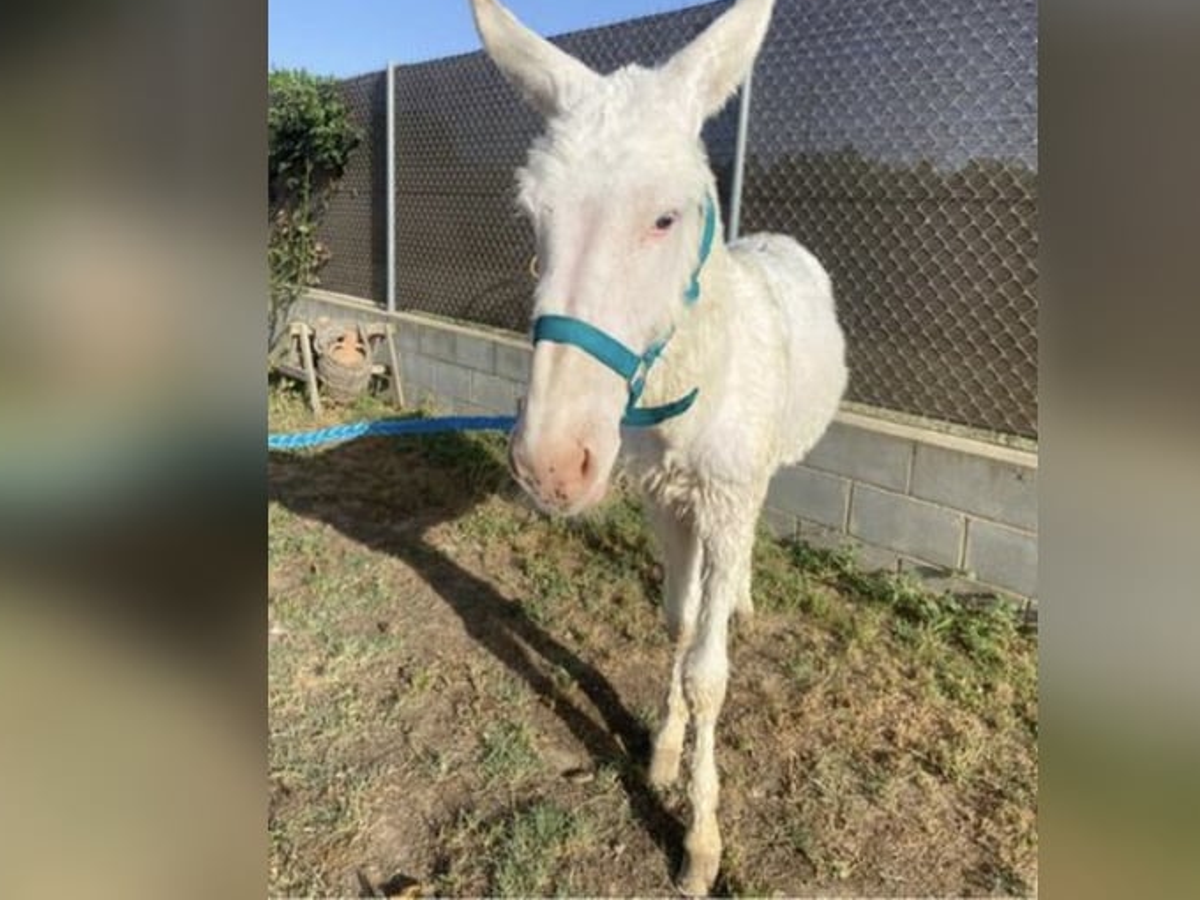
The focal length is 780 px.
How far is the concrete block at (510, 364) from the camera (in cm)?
562.1
